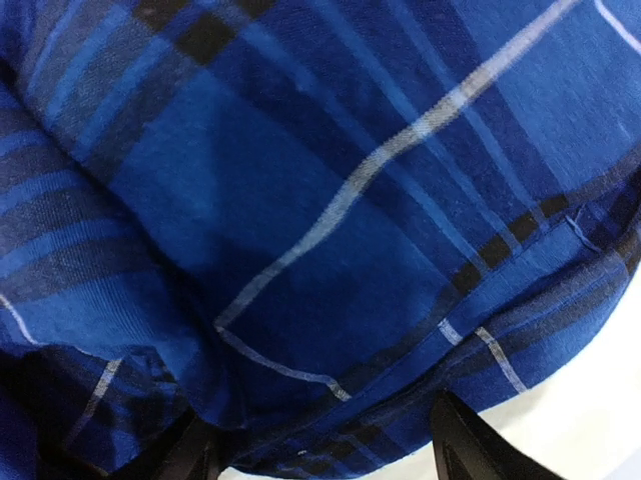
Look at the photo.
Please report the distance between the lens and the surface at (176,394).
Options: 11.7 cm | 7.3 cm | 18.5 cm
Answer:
7.3 cm
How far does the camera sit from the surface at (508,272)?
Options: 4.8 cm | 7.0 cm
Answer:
7.0 cm
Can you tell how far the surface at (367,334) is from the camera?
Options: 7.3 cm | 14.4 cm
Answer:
7.3 cm
